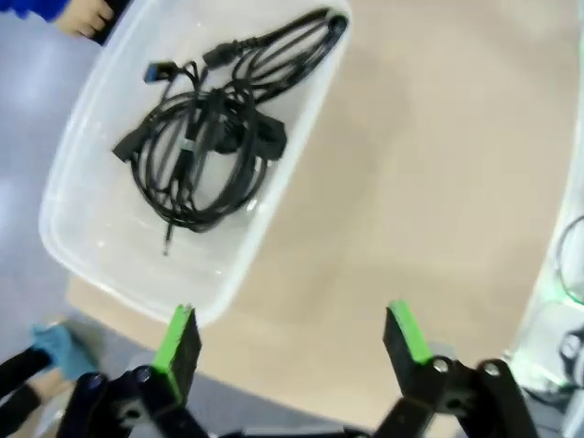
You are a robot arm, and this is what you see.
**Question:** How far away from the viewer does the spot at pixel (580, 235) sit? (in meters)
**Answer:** 0.514 metres

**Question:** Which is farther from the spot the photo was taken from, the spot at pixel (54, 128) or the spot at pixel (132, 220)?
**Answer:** The spot at pixel (54, 128)

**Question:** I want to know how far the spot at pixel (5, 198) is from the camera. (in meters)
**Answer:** 1.297 metres

